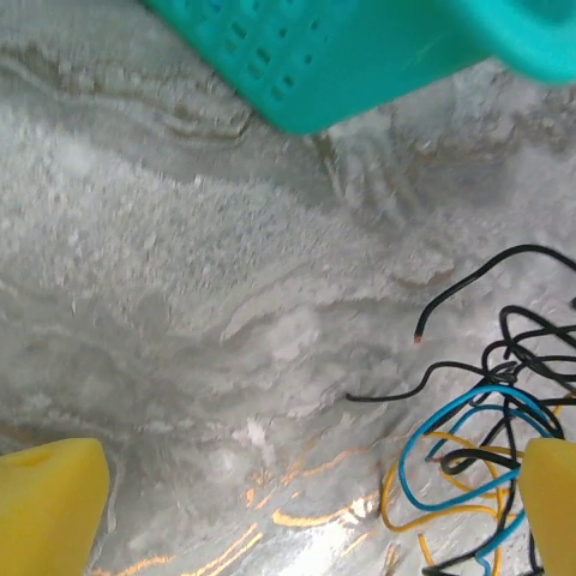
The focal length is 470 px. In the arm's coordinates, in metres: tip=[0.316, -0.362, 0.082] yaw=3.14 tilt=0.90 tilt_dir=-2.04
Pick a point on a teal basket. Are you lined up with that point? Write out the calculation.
Teal basket: pixel (315, 63)
Where the gripper would land if it went straight down: (210, 459)
Offset right in the image: about 0.008 m
Offset up in the image: about 0.113 m
Image right, in the arm's axes = (cos(yaw), sin(yaw)) = (cos(3.14), sin(3.14)) = (-1.000, 0.002)
Image up, in the arm's axes = (-sin(yaw), cos(yaw)) = (-0.002, -1.000)
Move = offset right * image right + offset up * image up = 0.008 * (-1.000, 0.002) + 0.113 * (-0.002, -1.000) = (-0.008, -0.113) m
New position = tip + move = (0.316, -0.362) + (-0.008, -0.113) = (0.308, -0.475) m
Distance to move = sqrt((-0.008)^2 + (-0.113)^2) = 0.113 m
Lined up (within 0.02 m)? 0.113 >= 0.02, so no
